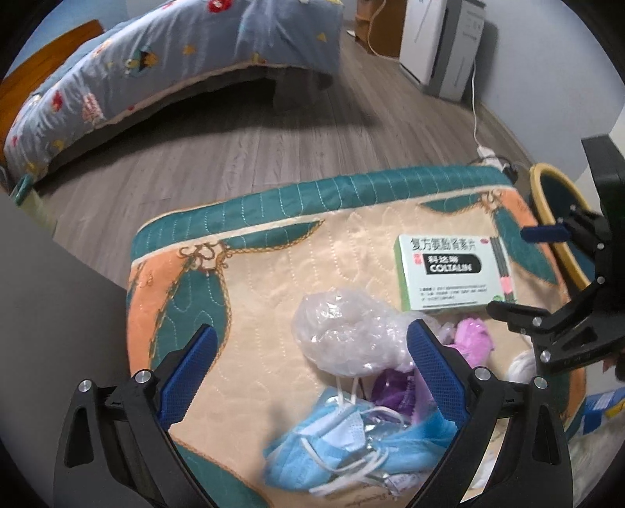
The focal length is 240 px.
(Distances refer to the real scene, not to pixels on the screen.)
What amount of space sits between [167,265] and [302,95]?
743mm

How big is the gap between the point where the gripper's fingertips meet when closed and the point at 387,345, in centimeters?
5.2

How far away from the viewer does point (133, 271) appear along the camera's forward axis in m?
0.204

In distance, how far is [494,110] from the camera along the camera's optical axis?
677mm

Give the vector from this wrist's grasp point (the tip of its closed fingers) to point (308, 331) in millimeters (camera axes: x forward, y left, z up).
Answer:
(10, 3, -9)

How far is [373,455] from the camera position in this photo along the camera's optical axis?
0.364 feet

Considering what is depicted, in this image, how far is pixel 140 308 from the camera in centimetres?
18.3

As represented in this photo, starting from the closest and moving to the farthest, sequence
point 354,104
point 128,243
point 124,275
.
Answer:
point 124,275 → point 128,243 → point 354,104

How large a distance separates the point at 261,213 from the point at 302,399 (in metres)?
0.166

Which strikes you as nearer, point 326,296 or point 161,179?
point 326,296

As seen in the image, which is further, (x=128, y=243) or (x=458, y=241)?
(x=128, y=243)

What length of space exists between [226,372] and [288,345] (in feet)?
0.186

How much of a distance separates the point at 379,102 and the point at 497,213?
2.521ft

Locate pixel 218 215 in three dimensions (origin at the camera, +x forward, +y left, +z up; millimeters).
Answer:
(220, 92, 41)

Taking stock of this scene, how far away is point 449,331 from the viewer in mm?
157

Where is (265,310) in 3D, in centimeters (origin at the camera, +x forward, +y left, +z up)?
(19.3, 4.0, -4.3)

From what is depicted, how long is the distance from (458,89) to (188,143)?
3.909 ft

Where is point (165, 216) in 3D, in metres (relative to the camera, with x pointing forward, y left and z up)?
(0.238, 0.171, 0.048)

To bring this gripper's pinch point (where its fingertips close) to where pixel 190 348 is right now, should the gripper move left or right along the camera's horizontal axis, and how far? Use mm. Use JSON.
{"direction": "left", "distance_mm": 49}

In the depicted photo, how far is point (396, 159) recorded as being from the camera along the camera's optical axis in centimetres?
60.6

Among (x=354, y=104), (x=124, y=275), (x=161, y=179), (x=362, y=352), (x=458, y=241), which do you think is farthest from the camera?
(x=354, y=104)

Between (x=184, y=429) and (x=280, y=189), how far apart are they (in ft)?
0.800

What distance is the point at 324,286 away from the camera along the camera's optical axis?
0.665ft

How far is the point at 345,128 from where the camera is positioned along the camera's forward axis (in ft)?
2.200

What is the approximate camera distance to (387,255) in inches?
8.40

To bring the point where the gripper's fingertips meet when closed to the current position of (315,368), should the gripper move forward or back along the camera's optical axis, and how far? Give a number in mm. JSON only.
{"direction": "forward", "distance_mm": 43}

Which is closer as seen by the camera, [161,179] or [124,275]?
[124,275]
